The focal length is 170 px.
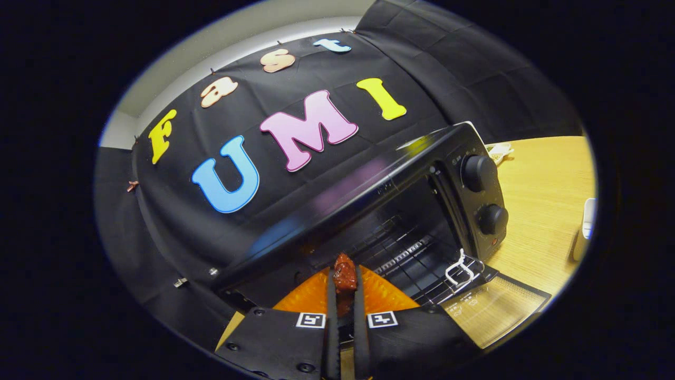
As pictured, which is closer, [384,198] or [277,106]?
[384,198]

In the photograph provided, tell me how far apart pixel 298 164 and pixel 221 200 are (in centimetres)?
39.7

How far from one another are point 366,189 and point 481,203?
5.05 inches

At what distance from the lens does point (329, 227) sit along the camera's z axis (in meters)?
0.113

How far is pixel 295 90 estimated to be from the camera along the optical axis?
0.654 meters

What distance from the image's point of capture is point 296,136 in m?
0.670

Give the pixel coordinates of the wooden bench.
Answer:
[543,210]

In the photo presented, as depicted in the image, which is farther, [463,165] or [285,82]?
[285,82]

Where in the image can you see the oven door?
(491, 309)

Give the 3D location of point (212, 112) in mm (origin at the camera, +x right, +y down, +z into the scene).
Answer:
(-671, -499, 589)

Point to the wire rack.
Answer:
(401,253)

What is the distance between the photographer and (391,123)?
72.0 cm

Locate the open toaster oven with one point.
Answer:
(421, 210)

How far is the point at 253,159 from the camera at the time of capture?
649 mm

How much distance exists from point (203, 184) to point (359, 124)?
0.785 meters

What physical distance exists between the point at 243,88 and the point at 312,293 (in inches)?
39.98

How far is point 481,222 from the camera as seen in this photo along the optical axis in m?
0.137

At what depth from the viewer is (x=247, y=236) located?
644 mm

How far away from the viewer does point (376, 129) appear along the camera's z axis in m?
0.711

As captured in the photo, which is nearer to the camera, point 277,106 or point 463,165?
point 463,165

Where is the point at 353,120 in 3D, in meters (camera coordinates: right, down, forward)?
(0.045, -0.388, 0.696)
